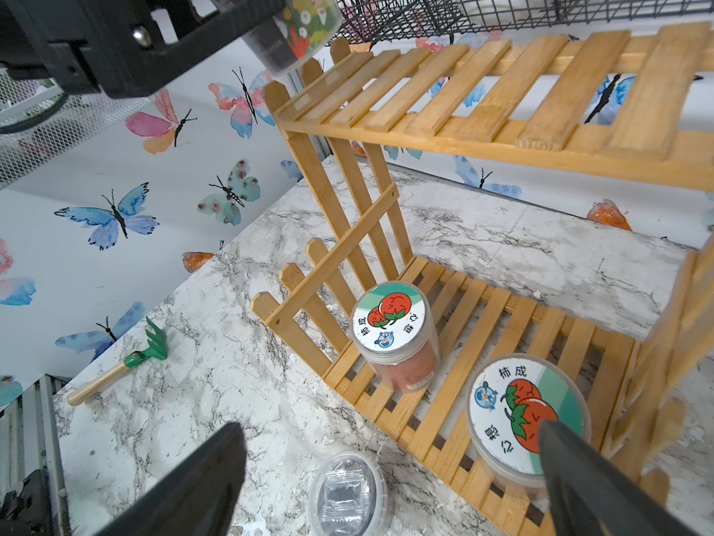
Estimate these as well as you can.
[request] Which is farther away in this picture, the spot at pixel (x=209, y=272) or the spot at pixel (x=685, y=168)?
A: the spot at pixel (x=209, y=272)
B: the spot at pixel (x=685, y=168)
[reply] A
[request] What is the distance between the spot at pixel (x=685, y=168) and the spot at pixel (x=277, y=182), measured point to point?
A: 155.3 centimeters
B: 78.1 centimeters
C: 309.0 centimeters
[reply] B
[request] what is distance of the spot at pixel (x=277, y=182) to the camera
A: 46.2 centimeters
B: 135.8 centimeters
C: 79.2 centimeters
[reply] C
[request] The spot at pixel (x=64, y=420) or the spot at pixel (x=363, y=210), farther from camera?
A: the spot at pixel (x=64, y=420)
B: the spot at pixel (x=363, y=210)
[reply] A
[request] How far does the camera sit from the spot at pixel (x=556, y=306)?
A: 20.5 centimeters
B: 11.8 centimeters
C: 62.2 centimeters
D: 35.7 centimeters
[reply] D
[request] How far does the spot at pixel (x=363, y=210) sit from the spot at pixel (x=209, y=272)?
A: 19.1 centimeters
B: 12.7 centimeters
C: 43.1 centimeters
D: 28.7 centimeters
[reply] C
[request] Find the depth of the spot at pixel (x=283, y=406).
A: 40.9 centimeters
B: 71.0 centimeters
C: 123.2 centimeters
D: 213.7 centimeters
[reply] A
